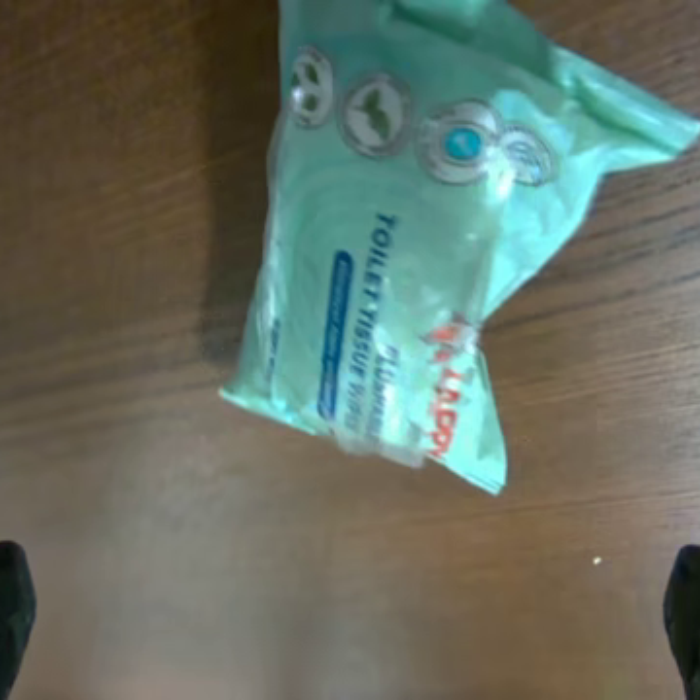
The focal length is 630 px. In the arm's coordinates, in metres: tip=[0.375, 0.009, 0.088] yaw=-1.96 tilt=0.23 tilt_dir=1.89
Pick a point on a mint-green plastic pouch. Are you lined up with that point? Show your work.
Mint-green plastic pouch: at (454, 129)
Going straight down, the gripper lands at: (385, 379)
Error right in the image ≈ 0.009 m
Error up in the image ≈ 0.054 m
Image right, in the arm's axes = (cos(yaw), sin(yaw)) = (cos(-1.96), sin(-1.96)) = (-0.379, -0.925)
Image up, in the arm's axes = (-sin(yaw), cos(yaw)) = (0.925, -0.379)
Move = error right × image right + error up × image up = 0.009 × (-0.379, -0.925) + 0.054 × (0.925, -0.379) = (0.047, -0.029) m
New position = tip + move = (0.375, 0.009) + (0.047, -0.029) = (0.422, -0.020) m
Distance to move = √(0.047² + (-0.029)²) = 0.055 m
Lined up (within 0.02 m)? 0.055 ≥ 0.02, so no
